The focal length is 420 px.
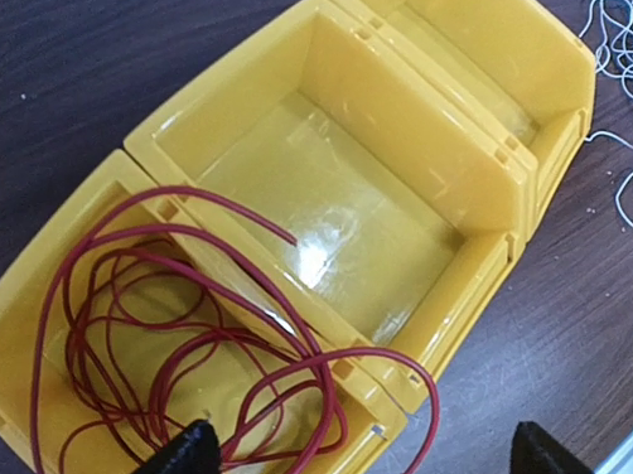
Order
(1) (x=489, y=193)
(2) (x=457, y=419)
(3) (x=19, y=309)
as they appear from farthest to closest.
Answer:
(2) (x=457, y=419) > (1) (x=489, y=193) > (3) (x=19, y=309)

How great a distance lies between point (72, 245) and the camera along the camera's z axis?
0.151 m

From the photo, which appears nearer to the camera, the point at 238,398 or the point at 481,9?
the point at 238,398

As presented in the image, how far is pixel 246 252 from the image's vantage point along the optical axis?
15.5cm

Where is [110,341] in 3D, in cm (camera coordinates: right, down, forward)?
(-11.2, 5.6, 20.8)

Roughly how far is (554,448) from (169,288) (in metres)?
0.197

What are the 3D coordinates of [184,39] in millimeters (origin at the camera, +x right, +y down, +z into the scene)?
(-90, -130, 254)

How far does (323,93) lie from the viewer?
9.45 inches

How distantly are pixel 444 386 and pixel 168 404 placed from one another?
15.9 centimetres

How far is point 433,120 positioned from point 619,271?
22.0cm

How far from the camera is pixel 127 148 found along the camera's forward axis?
6.12 inches

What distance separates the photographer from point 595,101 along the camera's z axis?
0.310 m

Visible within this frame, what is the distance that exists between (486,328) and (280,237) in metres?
0.140

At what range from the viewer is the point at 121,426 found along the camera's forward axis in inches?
7.76

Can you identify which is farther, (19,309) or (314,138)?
(314,138)

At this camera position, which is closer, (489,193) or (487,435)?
(489,193)

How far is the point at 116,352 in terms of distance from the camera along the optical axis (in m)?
0.208

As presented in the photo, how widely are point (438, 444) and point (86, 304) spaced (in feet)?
0.705

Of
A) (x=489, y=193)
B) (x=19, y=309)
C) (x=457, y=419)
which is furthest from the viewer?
(x=457, y=419)

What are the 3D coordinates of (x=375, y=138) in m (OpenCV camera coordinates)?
(0.034, -0.058, 0.241)

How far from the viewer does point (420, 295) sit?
243mm

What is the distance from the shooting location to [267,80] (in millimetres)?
207

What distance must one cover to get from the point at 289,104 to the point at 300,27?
71 millimetres
